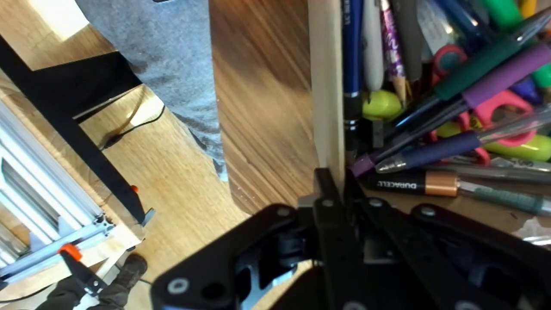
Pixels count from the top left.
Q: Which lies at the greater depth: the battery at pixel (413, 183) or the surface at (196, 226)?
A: surface at (196, 226)
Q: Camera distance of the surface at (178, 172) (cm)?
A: 142.8
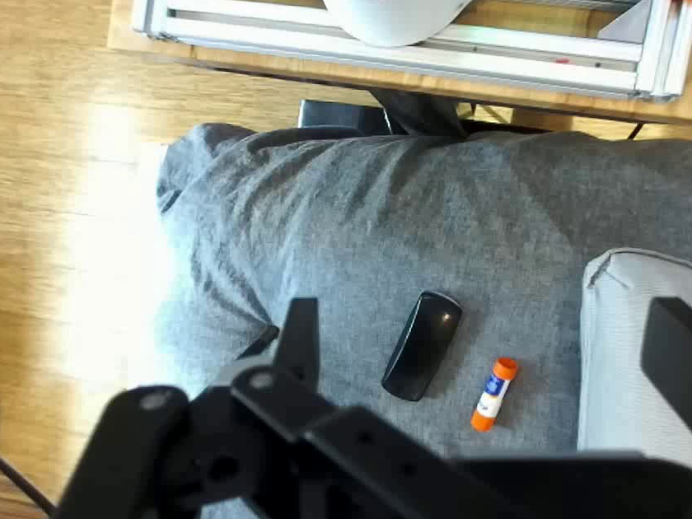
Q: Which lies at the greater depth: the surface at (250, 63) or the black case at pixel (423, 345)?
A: black case at pixel (423, 345)
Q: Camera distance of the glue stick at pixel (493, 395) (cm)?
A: 77.4
